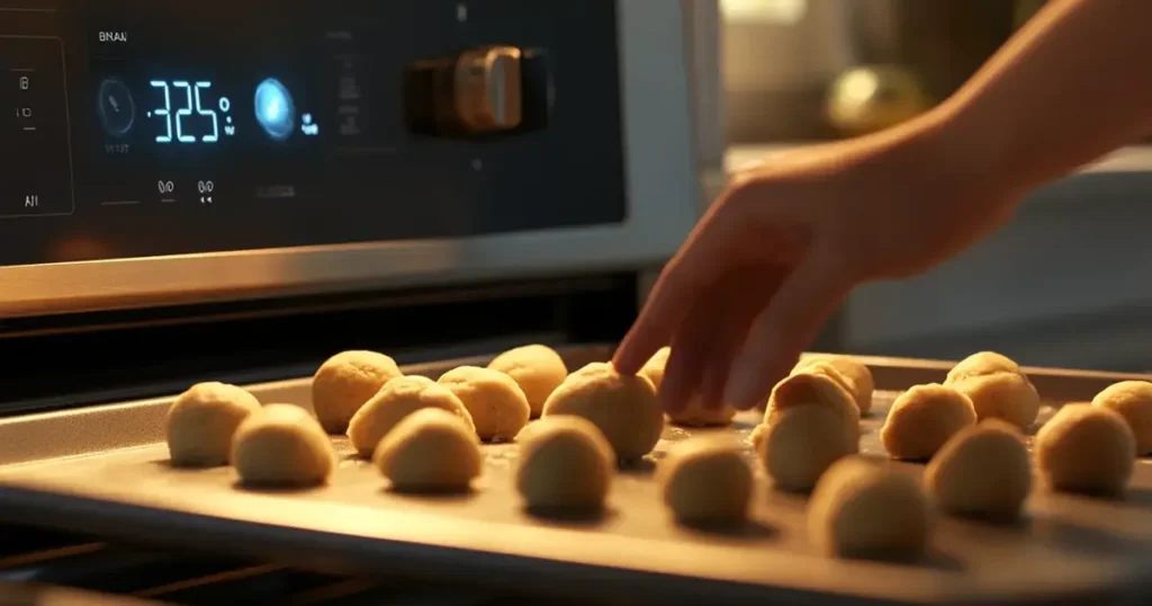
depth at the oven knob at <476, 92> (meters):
0.917
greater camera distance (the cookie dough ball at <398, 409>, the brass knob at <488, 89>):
brass knob
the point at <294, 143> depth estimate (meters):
0.879
